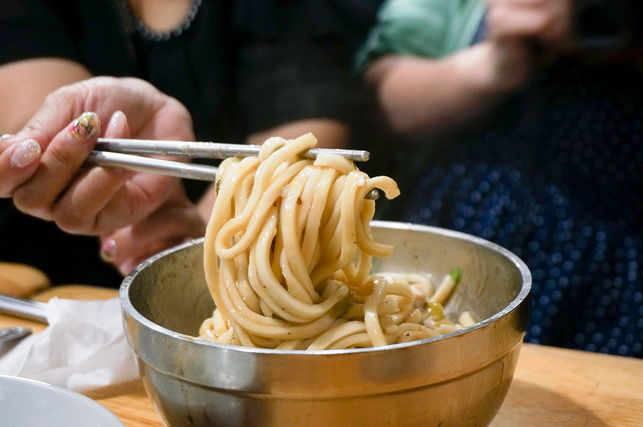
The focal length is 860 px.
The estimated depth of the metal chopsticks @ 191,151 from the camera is 16.9 inches.
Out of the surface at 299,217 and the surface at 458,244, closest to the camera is the surface at 299,217.
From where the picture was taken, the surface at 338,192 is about 15.6 inches away.
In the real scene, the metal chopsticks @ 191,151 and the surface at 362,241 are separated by 3.8 inches, point to point.
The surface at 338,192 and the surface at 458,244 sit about 4.0 inches from each other.
